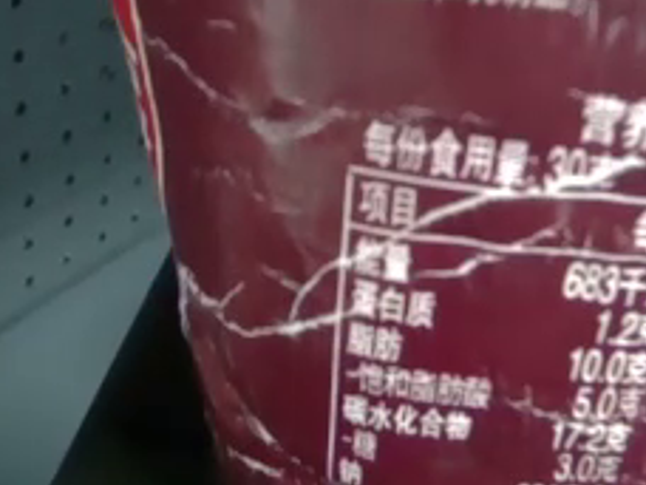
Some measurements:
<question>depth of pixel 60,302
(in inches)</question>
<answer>18.9 inches.</answer>
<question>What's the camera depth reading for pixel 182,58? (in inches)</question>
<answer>2.1 inches.</answer>
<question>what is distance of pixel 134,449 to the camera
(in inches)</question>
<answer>3.3 inches.</answer>
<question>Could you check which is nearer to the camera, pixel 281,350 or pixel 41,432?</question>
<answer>Pixel 281,350.</answer>
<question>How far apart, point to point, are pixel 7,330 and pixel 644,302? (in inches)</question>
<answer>17.4 inches.</answer>
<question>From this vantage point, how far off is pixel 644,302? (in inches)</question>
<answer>2.2 inches.</answer>
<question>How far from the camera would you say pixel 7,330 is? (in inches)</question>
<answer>18.1 inches.</answer>
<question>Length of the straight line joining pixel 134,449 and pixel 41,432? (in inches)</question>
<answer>14.1 inches.</answer>
